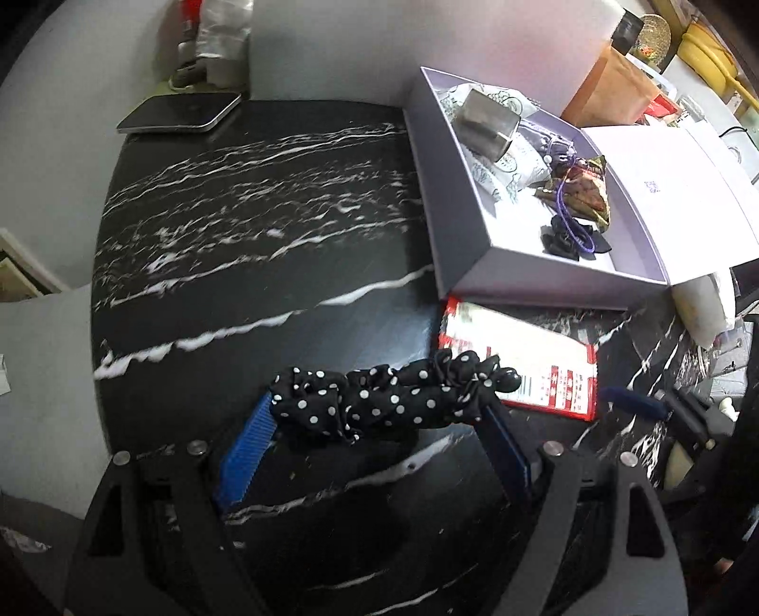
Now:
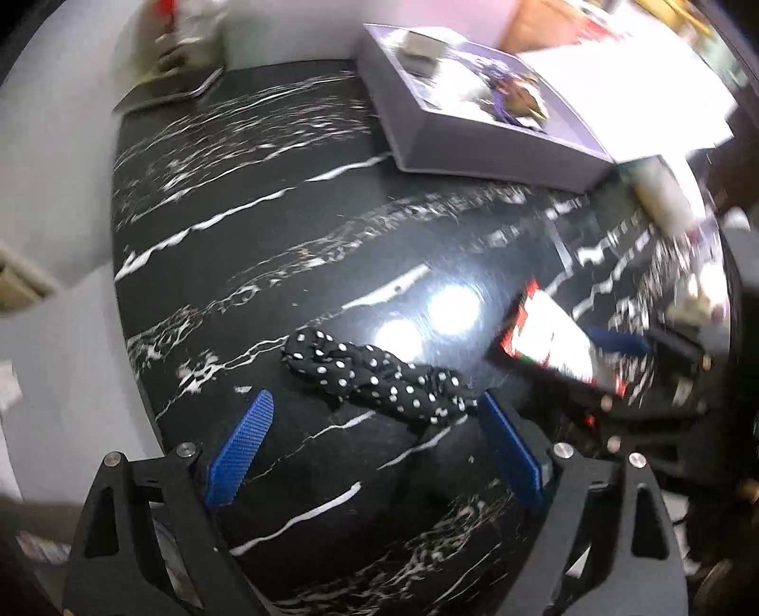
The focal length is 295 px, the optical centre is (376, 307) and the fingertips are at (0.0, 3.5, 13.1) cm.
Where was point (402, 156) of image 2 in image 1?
[443, 273]
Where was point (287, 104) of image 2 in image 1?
[310, 166]
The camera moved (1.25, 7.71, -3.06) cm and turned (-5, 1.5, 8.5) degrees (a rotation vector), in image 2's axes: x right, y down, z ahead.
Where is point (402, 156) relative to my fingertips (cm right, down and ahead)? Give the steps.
Same point in image 1: (443, 273)
Lens distortion: too large to triangulate
Depth by eye ≈ 19.8 cm
Right of the camera ≈ 2.0 cm
Down from the camera ≈ -11.3 cm
Offset = (right, down, depth) - fingertips = (2.0, -11.3, 19.8) - (0.0, 3.5, 13.1) = (2.0, -14.8, 6.7) cm
If I closed now, would that point be between the fingertips? no
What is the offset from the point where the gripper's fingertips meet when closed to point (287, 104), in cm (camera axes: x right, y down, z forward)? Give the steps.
Same point in image 1: (310, 166)
Lens distortion: too large to triangulate
Depth by eye ≈ 21.9 cm
Right of the camera ≈ -8.3 cm
Down from the camera ≈ -19.2 cm
Offset = (right, down, depth) - fingertips = (-8.3, -19.2, 21.9) - (0.0, 3.5, 13.1) = (-8.3, -22.7, 8.8) cm
If I closed now, would that point be between the fingertips? no
